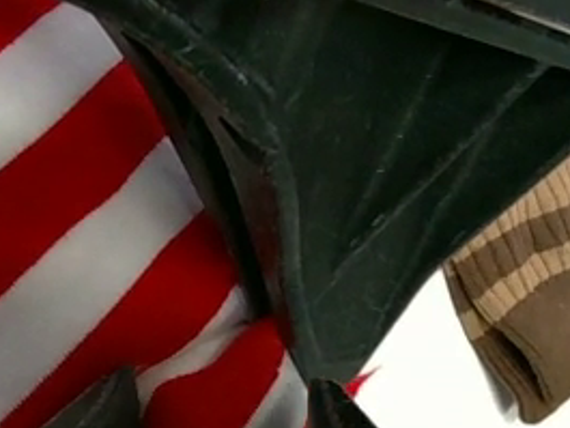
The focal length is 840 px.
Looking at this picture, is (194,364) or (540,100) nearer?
(540,100)

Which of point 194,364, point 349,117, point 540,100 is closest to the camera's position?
point 349,117

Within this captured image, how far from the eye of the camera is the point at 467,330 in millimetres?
232

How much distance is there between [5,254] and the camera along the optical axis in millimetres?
141

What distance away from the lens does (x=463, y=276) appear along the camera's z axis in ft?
0.749

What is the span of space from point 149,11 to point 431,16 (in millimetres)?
34

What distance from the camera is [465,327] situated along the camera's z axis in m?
0.232

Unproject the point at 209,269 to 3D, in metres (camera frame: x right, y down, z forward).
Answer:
(-0.015, 0.011, 0.164)

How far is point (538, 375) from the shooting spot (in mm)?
227

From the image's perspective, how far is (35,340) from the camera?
140 mm

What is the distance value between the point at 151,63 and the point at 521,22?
5.3cm

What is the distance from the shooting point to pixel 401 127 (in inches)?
4.85

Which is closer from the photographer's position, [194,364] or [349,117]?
[349,117]

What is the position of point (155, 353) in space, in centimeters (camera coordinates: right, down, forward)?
(-2.4, 2.6, 15.4)

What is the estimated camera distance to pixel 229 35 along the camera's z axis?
8.9 centimetres

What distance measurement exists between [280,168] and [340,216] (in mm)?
22

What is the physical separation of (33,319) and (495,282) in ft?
0.442

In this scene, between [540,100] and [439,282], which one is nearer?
[540,100]

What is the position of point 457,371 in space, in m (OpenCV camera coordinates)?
(0.047, 0.043, 0.229)

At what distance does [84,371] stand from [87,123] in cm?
4.6

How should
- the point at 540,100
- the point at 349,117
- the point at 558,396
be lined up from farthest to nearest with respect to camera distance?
the point at 558,396, the point at 540,100, the point at 349,117

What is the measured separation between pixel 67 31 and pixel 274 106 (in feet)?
0.253

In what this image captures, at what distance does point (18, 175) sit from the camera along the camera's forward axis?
14.6 cm
